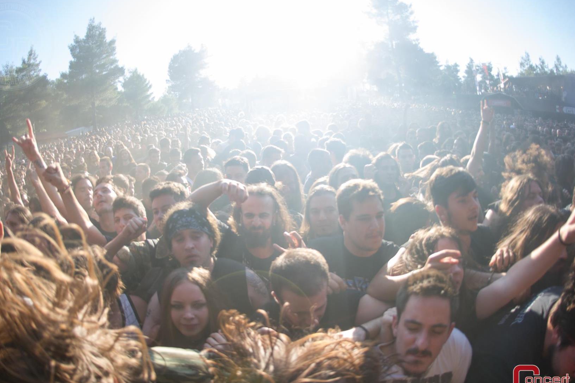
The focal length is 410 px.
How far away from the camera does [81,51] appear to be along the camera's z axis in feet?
135

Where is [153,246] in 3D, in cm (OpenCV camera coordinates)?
(-112, 46, 339)

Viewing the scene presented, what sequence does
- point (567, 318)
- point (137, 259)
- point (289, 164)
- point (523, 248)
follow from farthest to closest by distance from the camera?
point (289, 164), point (137, 259), point (523, 248), point (567, 318)

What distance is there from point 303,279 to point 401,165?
531cm

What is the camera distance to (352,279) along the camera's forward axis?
306cm

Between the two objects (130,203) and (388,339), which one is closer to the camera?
(388,339)

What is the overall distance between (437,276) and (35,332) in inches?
67.2

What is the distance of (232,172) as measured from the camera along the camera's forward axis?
540 cm

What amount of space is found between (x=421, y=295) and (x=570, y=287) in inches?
31.0

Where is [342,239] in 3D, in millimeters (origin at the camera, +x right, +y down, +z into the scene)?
(459, 400, 3420)

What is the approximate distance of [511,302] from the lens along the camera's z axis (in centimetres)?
233

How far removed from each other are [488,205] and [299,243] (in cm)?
266

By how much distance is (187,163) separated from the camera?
7.01 m

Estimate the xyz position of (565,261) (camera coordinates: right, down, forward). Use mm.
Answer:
(1727, 435, 2589)

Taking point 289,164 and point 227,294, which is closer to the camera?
point 227,294

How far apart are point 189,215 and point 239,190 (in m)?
0.42

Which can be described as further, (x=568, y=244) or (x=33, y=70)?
(x=33, y=70)

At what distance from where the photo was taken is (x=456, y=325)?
2.27 m

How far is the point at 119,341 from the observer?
133 centimetres

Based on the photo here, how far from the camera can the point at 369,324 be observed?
7.41ft

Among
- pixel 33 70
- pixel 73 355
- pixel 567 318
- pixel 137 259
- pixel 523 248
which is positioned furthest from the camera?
pixel 33 70

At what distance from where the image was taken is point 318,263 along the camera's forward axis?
2.52m

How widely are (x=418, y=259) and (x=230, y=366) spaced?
1567mm
